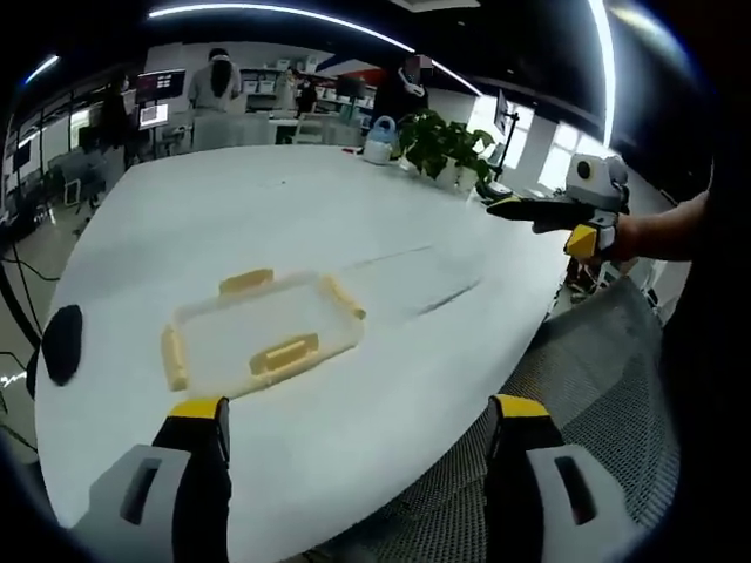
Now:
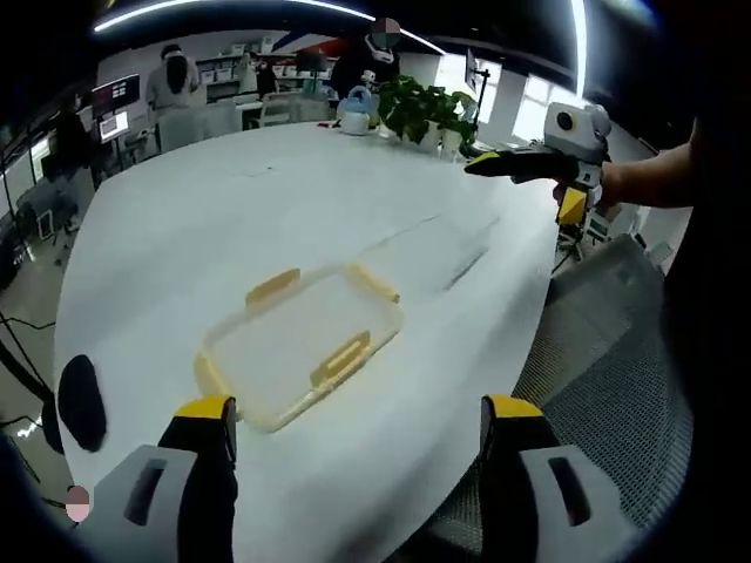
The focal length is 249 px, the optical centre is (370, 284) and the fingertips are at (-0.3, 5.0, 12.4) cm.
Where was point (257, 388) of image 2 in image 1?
[207, 364]
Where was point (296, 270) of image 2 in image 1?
[269, 270]
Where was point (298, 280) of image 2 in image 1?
[271, 281]
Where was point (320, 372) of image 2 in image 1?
[260, 360]
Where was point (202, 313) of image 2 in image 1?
[183, 294]
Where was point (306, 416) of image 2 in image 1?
[244, 401]
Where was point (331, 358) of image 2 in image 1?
[271, 349]
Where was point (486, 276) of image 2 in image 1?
[468, 308]
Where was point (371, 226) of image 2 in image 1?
[362, 247]
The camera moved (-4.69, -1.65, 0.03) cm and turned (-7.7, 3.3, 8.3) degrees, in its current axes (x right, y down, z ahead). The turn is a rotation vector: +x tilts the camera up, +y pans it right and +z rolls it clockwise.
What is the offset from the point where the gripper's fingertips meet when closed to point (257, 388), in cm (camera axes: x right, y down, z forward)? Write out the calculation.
Same point in image 1: (207, 364)
Lens distortion: too large to triangulate
Estimated depth ≈ 16.8 cm
Right of the camera ≈ -8.9 cm
Down from the camera ≈ 8.1 cm
From the fingertips = (right, down, depth) − fingertips = (-8.9, 8.1, 16.8) − (-0.3, 5.0, 12.4) = (-8.6, 3.1, 4.4) cm
Between the fingers? no
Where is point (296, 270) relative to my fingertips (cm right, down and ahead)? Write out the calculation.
Same point in image 1: (269, 270)
Lens distortion: too large to triangulate
Estimated depth ≈ 22.4 cm
Right of the camera ≈ -6.9 cm
Down from the camera ≈ -1.3 cm
From the fingertips = (right, down, depth) − fingertips = (-6.9, -1.3, 22.4) − (-0.3, 5.0, 12.4) = (-6.6, -6.3, 10.0) cm
Between the fingers? no
